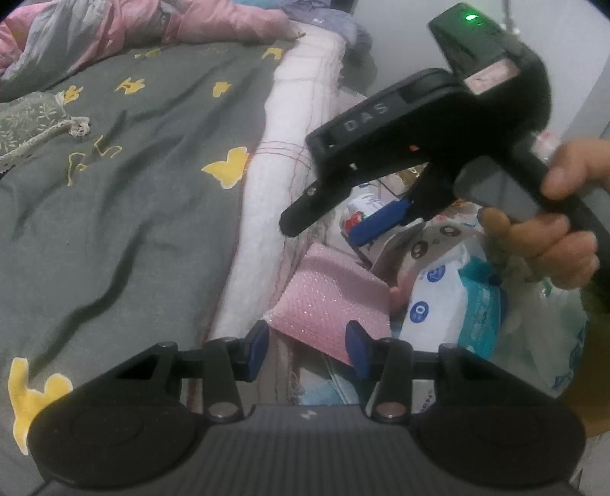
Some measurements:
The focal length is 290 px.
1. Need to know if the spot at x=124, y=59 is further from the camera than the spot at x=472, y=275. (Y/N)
Y
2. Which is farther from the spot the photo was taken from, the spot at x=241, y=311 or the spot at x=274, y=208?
The spot at x=274, y=208
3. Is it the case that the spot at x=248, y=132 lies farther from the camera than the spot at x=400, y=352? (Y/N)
Y
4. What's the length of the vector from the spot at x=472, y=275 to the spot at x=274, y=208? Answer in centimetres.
Around 14.5 centimetres
